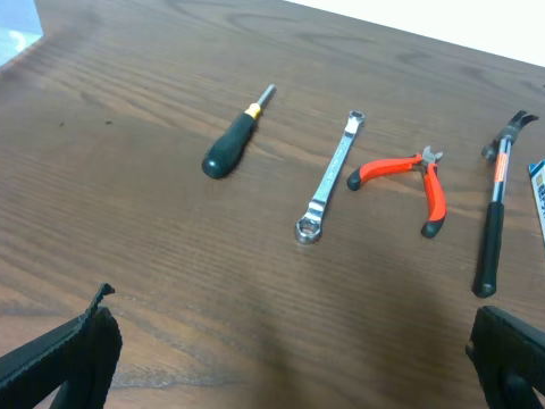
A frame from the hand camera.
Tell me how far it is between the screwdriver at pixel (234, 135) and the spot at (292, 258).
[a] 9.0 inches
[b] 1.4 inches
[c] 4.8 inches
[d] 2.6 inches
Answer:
c
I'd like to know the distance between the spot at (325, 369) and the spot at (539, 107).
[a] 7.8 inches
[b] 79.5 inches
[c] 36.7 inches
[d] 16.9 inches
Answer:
d
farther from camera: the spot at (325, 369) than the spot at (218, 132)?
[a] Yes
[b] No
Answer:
b
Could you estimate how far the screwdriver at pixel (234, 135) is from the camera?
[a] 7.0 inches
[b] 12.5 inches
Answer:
b
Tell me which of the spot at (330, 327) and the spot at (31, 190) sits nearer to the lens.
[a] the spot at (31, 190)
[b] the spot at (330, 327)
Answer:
b
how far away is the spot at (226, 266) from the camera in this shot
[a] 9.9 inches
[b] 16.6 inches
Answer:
a
